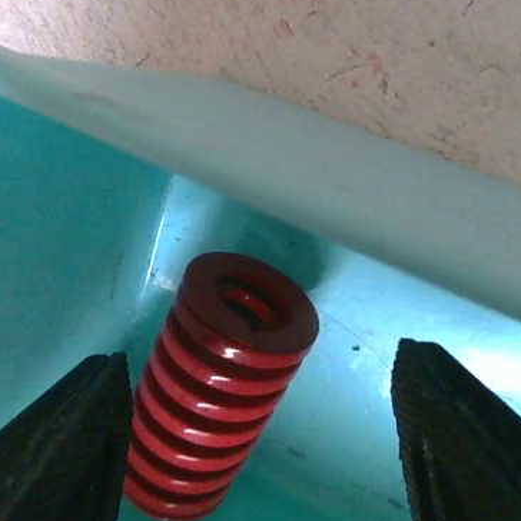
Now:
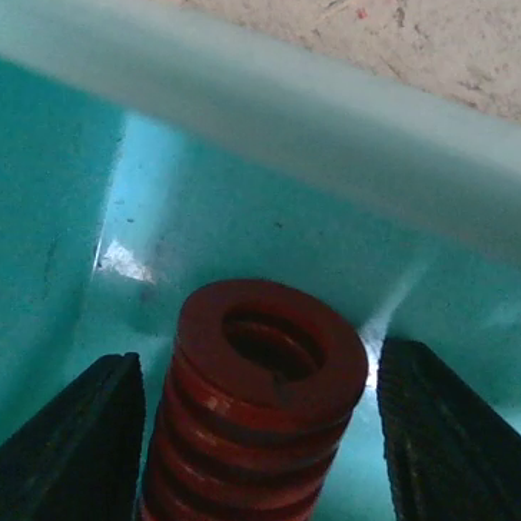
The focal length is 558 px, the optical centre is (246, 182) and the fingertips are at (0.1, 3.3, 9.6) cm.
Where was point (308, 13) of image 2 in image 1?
[315, 82]
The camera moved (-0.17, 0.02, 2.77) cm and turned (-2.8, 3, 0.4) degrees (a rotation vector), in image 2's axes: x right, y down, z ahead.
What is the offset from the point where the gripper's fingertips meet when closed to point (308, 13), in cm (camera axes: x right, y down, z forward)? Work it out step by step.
In image 1: (315, 82)
Lens distortion: small
Without the rotation = (315, 82) rotated by (2.8, -3, -0.4) degrees = (285, 54)
Shift in y = 54 - 13 = 41 px
Pixels from centre = 54 - 182 = -128 px
Depth = (focal length * move down - pixels from centre * move ahead) / shift = (558 * 0.02 - (-128) * 2.77) / 41 = (11.16 - (-354.56)) / 41 = 365.72 / 41 = 8.9 cm
Right of the camera = (x - centre x) * depth / focal length = (308 - 246) * 8.9 / 558 = 1.0 cm
Down from the camera = (y - centre y) * depth / focal length = (13 - 182) * 8.9 / 558 = -2.7 cm
From the fingertips = (right, down, depth) - fingertips = (1.0, -2.7, 8.9) - (0.1, 3.3, 9.6) = (0.9, -6.0, -0.7) cm
If I closed now, would that point be between the fingertips? no
